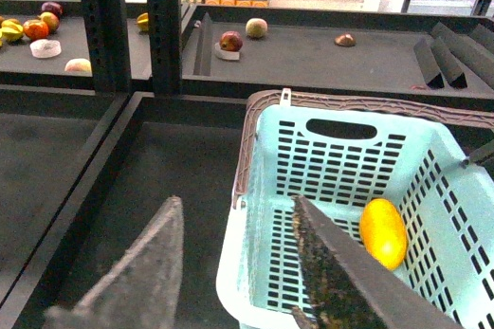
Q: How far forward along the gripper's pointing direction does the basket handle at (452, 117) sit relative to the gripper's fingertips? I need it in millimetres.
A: 245 mm
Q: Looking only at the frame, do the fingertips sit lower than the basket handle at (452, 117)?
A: yes
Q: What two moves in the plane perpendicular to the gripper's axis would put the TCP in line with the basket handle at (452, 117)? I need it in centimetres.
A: 24.3 cm right; 10.6 cm down
